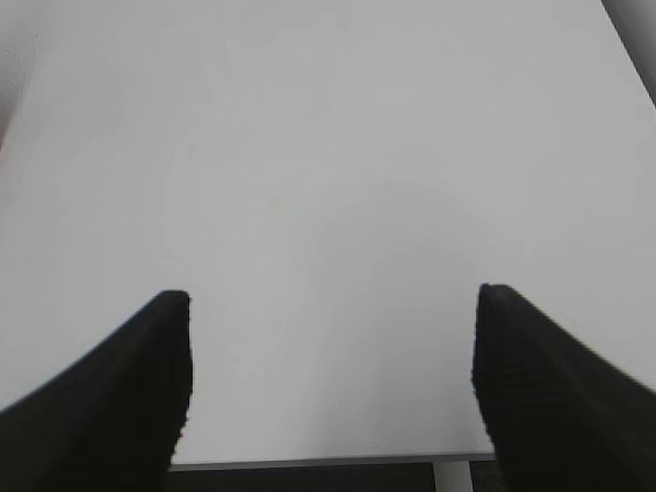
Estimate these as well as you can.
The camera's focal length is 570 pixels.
Operator: Give me the difference in range between the spot at (574, 234) and the spot at (557, 349), the first being farther. Roughly is fine.
Robot: The depth offset of the spot at (574, 234) relative to the spot at (557, 349) is 32 cm.
Operator: From where this photo was taken, how far away is the spot at (481, 158)? Roughly is fine.
Robot: In camera coordinates, the spot at (481, 158) has a depth of 45 cm.
Operator: Could you tell me how far apart the spot at (390, 345) and the spot at (574, 234) really are? Roughly is fine.
Robot: The estimated distance from the spot at (574, 234) to the spot at (390, 345) is 16 cm.
Operator: Measured from the camera, is the spot at (504, 248) farther than the spot at (228, 441)? Reply YES or NO.
Robot: YES
